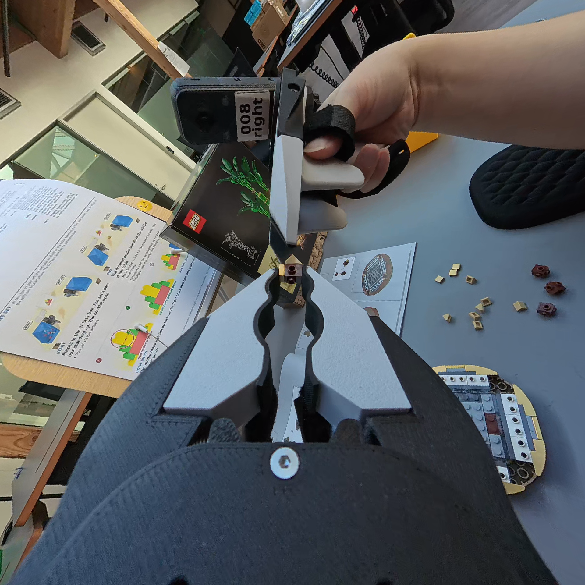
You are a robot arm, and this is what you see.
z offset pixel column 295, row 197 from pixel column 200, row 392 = 6.6 centimeters
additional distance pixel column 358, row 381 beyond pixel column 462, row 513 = 2.8 centimeters
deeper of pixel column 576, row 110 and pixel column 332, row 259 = pixel column 332, row 259
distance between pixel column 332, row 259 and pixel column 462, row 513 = 44.6 centimeters
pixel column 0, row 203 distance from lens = 41.7 centimeters
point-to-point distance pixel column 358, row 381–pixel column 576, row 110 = 26.5 centimeters
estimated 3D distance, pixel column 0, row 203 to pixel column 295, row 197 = 58.1 centimeters
